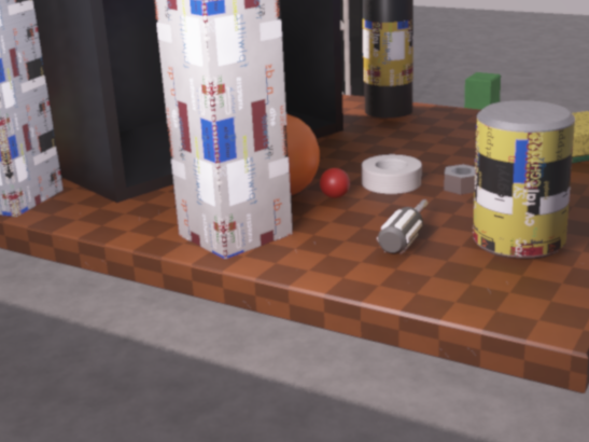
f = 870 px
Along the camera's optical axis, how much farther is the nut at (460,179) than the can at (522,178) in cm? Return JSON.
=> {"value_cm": 15.7}
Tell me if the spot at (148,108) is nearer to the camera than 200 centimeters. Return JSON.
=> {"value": true}
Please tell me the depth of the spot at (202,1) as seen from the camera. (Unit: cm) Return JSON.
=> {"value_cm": 62.0}
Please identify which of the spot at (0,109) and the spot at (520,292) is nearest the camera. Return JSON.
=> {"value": "spot at (520,292)"}
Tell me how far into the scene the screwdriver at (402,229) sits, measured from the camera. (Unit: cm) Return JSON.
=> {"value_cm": 68.3}
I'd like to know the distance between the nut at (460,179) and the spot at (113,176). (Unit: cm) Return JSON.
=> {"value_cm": 32.2}
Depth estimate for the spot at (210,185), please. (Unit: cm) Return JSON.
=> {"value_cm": 68.4}
